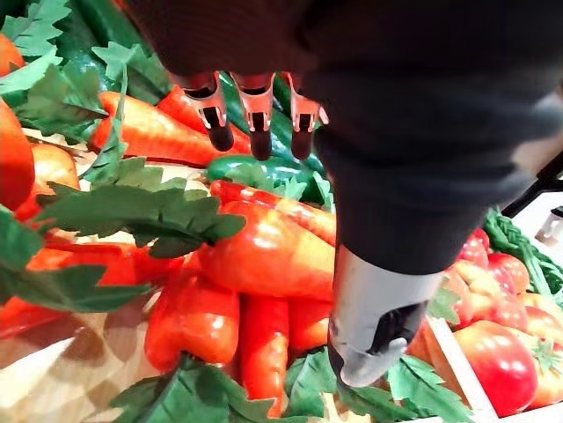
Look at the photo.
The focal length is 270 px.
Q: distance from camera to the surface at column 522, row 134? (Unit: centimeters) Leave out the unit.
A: 5.1
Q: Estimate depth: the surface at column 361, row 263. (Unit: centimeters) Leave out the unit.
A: 7.3
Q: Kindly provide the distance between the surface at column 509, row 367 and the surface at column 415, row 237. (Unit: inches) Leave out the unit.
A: 8.5
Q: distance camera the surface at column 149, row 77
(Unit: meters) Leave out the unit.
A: 0.272
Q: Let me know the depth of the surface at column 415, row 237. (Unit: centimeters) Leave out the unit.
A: 6.4
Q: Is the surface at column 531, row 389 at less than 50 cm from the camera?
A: yes
